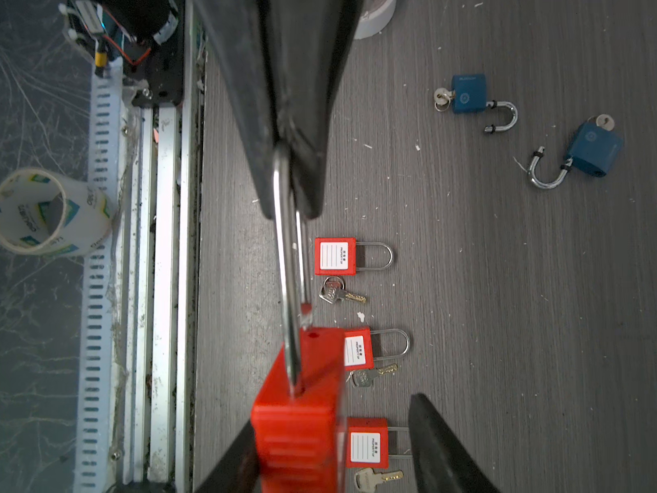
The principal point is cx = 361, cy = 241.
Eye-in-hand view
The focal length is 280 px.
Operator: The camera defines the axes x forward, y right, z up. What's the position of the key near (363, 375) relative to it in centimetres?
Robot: (30.7, 1.6, -13.3)
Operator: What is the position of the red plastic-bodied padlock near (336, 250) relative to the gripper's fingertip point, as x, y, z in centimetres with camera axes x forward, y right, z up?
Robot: (20.5, -1.3, 4.8)
